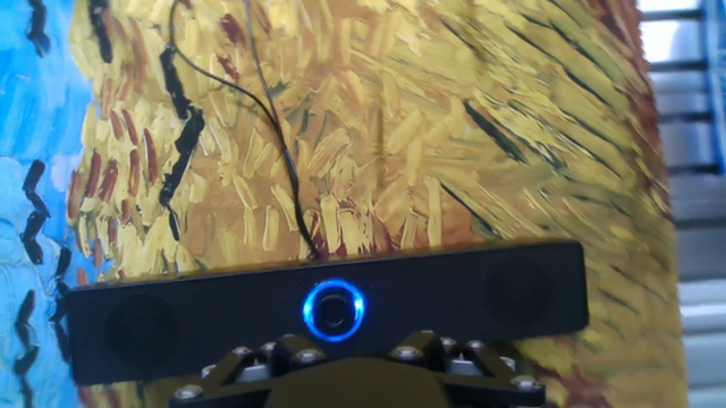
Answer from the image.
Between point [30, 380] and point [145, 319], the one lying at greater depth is point [30, 380].
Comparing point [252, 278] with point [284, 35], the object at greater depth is point [284, 35].
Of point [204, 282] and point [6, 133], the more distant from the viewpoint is point [6, 133].
